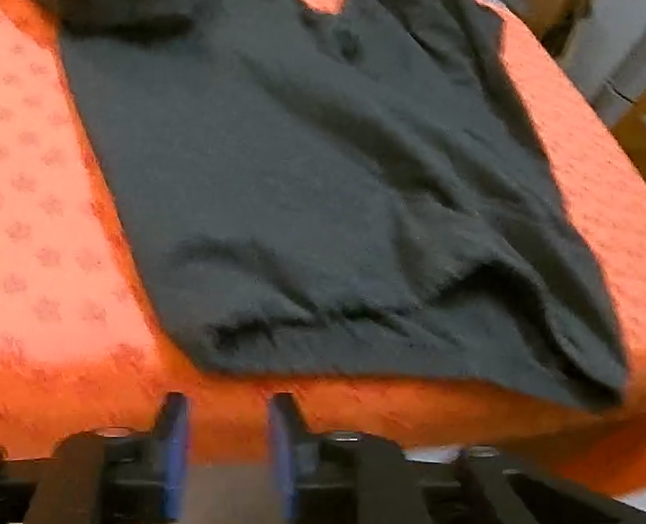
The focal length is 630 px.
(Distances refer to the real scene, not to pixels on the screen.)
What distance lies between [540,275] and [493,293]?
0.044 metres

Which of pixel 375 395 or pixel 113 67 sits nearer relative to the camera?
pixel 375 395

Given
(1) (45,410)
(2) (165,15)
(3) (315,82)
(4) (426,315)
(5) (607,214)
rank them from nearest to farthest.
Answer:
1. (1) (45,410)
2. (4) (426,315)
3. (2) (165,15)
4. (3) (315,82)
5. (5) (607,214)

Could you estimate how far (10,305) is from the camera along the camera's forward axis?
214mm

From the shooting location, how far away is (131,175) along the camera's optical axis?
0.275 m

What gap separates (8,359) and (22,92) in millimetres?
155

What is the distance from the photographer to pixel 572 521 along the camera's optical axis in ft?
0.267

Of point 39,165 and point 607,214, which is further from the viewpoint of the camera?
point 607,214

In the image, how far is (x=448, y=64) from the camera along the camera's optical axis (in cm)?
53.1

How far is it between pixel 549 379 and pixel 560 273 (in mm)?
77

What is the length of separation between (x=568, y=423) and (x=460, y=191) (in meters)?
0.161

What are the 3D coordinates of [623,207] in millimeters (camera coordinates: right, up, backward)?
(293, 51, -564)

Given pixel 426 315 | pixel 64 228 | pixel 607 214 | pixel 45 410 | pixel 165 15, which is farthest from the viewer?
pixel 607 214

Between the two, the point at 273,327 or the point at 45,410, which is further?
the point at 273,327

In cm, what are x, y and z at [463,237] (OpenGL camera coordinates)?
(7.7, 1.3, -34.1)

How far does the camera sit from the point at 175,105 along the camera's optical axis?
322mm

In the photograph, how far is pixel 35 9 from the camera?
13.27 inches

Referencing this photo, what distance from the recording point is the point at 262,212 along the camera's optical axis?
11.63 inches

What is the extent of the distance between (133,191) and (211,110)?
84mm

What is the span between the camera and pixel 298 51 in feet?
1.342

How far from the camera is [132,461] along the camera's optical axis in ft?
0.315

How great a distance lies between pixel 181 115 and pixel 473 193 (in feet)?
0.644

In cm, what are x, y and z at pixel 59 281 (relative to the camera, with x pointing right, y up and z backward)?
(-10.2, -0.8, -23.2)
